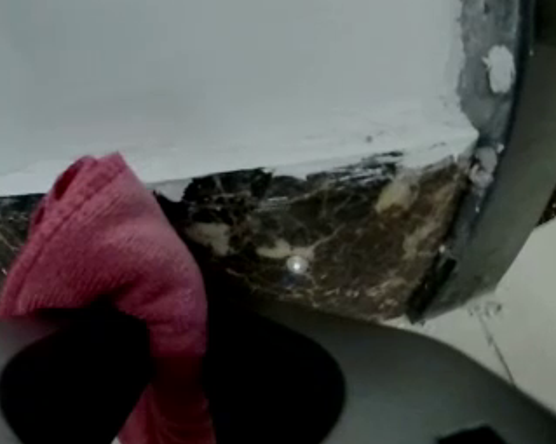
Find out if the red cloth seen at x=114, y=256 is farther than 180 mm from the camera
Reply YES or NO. NO
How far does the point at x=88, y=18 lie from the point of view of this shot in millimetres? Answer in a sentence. It's roughly 48 mm from the lens.
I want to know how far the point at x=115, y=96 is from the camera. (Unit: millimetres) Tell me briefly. Roughly 65 mm from the viewpoint.
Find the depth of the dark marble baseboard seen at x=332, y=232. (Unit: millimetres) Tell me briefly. Maybe 105 mm.
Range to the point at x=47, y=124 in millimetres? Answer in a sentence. The depth is 64 mm.
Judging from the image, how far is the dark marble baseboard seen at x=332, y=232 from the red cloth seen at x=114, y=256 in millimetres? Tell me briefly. Straight line: 77 mm.
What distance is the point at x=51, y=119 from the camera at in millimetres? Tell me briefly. Close to 63 mm.
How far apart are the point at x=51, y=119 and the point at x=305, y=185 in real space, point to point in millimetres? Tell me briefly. 93 mm or so.
